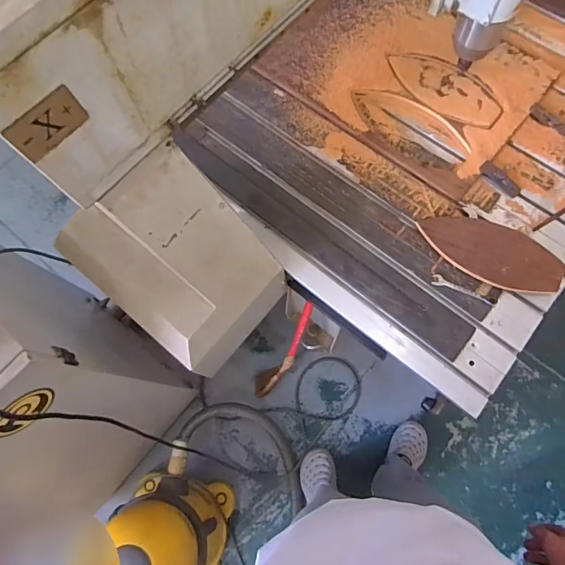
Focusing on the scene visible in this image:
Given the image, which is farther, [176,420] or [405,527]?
[176,420]

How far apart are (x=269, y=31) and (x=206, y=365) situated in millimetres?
583

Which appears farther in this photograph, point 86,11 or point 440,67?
point 440,67

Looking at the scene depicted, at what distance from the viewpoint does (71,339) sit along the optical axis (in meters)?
0.994

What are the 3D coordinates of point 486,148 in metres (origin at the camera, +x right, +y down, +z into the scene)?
(0.453, -0.296, 0.871)

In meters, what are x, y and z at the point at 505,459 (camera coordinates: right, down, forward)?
(0.766, 0.605, 1.355)

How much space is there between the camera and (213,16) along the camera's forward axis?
0.528 m

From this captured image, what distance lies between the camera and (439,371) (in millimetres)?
754

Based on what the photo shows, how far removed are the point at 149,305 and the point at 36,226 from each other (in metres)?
1.410

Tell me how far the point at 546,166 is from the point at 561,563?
74.8 cm

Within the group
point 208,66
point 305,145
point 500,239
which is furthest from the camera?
point 305,145

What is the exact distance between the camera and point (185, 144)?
3.038 feet

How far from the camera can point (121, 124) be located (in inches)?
20.74

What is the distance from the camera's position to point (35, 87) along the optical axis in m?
0.423

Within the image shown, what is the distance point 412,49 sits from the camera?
97.2cm

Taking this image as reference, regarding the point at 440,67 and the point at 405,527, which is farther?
the point at 440,67

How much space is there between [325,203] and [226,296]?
306 mm

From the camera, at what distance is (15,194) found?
1.941 meters

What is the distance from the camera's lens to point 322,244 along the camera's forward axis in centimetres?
85.7

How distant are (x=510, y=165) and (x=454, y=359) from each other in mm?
455

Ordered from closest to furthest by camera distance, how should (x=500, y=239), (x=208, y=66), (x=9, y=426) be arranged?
1. (x=208, y=66)
2. (x=9, y=426)
3. (x=500, y=239)

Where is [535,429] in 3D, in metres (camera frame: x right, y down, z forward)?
(0.878, 0.511, 1.364)

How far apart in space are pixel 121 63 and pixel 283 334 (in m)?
1.168
